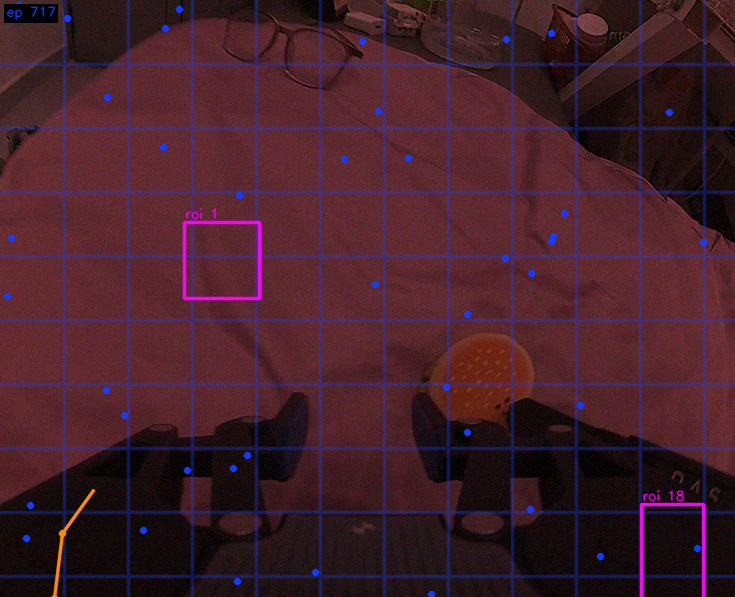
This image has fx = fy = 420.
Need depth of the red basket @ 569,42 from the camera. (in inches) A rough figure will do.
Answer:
Approximately 19 inches
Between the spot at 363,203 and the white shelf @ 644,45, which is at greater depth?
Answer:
The white shelf @ 644,45
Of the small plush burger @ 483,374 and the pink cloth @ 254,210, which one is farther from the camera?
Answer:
The pink cloth
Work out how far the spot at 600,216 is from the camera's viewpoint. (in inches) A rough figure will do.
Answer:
Approximately 12 inches
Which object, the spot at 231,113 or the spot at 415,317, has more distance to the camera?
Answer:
The spot at 231,113
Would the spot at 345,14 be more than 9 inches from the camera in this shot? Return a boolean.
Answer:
True
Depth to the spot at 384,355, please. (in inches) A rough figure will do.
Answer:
Approximately 8 inches
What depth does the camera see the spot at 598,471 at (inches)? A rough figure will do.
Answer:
Approximately 3 inches
